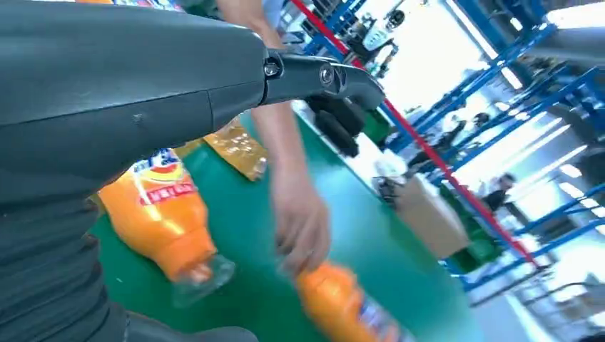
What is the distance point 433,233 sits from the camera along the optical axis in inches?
35.23

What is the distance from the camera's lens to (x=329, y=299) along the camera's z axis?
0.346 meters

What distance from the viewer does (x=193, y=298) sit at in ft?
0.917

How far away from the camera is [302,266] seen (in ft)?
1.162

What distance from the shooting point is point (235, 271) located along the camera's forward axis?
0.338m

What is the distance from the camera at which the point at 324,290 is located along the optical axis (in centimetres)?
35.0

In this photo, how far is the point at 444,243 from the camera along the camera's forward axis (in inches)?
35.28
